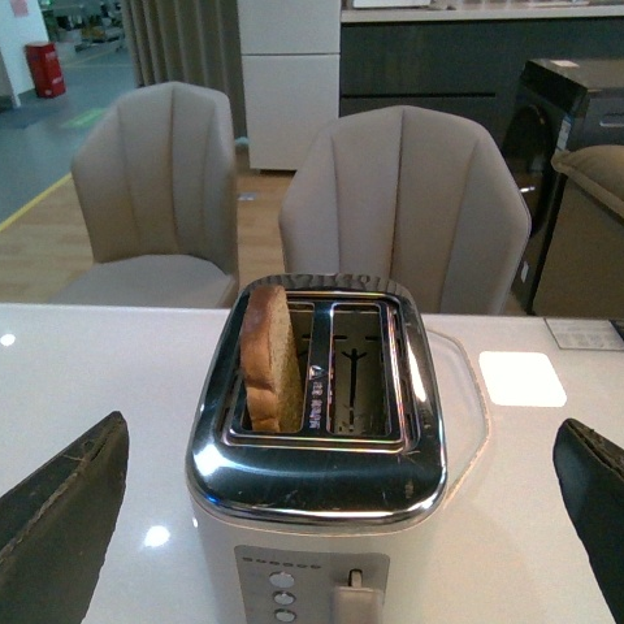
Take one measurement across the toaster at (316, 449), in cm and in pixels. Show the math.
True span ≈ 15.0 cm
Edges: (187, 449), (445, 449)
Span in pixels = 445 - 187 = 258 px
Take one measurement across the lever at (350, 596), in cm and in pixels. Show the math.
True span ≈ 2.7 cm
Edges: (333, 596), (382, 596)
Span in pixels = 382 - 333 = 49 px
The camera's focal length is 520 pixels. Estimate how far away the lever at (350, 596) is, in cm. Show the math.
Depth = focal length · true span / span in pixels = 520 · 2.7 / 49 = 28.7 cm
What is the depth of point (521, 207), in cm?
102.3
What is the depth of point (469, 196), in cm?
107.8
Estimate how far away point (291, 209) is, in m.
1.044
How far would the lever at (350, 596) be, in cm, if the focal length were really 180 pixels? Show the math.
Depth = focal length · true span / span in pixels = 180 · 2.7 / 49 = 9.9 cm
